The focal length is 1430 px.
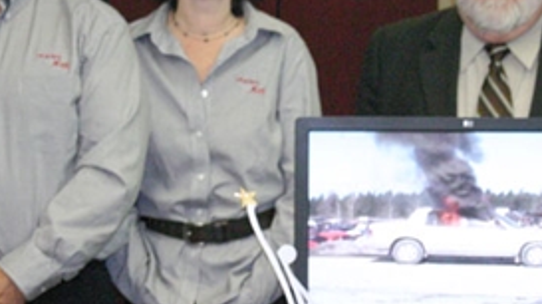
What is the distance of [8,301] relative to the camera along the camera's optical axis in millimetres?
2691

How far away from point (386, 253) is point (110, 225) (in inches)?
30.6

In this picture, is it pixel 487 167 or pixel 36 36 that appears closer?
pixel 487 167

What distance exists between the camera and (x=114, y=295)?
9.44 ft

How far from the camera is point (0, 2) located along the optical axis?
2.87 meters

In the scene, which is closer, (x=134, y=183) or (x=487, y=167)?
(x=487, y=167)

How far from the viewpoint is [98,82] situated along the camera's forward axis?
9.15 ft

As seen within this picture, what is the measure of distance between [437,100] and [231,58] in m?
0.42

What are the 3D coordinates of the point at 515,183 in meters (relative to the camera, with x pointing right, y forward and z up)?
(0.36, 2.08, -0.05)

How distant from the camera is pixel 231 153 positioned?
2.79 m

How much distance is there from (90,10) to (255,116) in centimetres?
39

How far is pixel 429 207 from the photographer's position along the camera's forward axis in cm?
210

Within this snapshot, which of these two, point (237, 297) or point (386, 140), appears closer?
point (386, 140)

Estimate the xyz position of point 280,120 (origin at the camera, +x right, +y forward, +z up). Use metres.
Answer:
(0.02, 2.86, 0.06)

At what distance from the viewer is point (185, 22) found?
291 centimetres

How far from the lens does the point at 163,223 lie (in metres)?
2.82

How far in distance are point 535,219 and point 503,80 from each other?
0.76 m

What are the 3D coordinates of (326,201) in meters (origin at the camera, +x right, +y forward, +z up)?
(0.08, 2.11, -0.07)

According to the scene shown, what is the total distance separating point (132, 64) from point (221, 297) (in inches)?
19.2

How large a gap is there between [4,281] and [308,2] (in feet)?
5.64

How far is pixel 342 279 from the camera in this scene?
2112 mm
